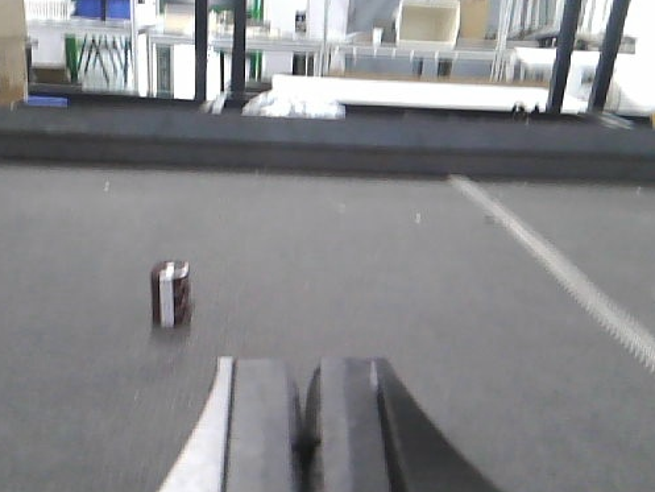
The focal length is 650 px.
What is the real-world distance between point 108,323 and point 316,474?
0.446 m

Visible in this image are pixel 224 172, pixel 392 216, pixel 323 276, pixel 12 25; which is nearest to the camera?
pixel 323 276

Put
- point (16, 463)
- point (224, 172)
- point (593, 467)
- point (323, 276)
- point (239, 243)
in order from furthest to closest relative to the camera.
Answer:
point (224, 172), point (239, 243), point (323, 276), point (593, 467), point (16, 463)

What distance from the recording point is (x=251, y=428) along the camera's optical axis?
0.317 feet

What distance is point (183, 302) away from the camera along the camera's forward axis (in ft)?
1.692

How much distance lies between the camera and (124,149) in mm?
921

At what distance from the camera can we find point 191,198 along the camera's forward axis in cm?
81.0

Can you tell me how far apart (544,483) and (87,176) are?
0.701 metres

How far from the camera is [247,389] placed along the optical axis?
105 millimetres

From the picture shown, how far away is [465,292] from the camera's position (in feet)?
1.985

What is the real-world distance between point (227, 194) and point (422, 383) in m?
0.454

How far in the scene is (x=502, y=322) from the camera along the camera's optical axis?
1.813 feet

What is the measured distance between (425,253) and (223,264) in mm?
213

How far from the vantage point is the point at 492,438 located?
40.4cm

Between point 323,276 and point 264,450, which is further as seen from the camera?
point 323,276

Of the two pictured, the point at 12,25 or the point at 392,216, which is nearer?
the point at 392,216

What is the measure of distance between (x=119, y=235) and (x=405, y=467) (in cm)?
63.5

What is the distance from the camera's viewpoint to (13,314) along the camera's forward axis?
1.660 ft

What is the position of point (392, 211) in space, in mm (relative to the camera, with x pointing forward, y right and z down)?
(815, 80, -43)

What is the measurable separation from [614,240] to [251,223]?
41.7cm

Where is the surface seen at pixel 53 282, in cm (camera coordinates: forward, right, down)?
(56.4, -23.9, 3.2)

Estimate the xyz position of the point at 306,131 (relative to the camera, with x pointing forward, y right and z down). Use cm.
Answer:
(94.6, -3.1, -16.8)
